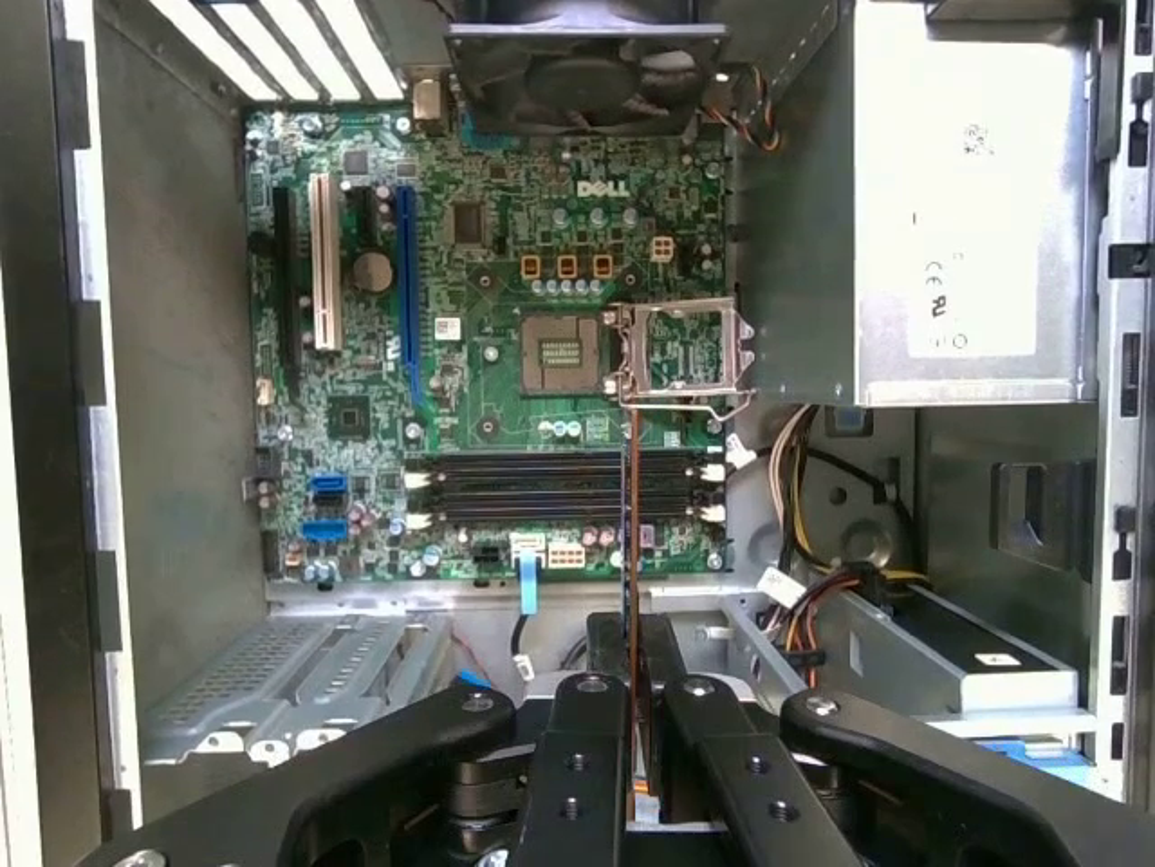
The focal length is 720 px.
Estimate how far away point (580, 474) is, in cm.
37.0
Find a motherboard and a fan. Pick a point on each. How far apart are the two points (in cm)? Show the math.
Motherboard: at (443, 270), depth ≈ 36.6 cm
Fan: at (580, 71), depth ≈ 25.4 cm
Offset in the image plane ≈ 8.3 cm
Depth offset = 36.6 - 25.4 = 11.2 cm
Straight-line distance = sqrt(offset in the image plane^2 + depth offset^2) = sqrt(8.3^2 + 11.2^2) = 13.9 cm
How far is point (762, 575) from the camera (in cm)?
39.1
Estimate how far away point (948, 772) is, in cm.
8.7
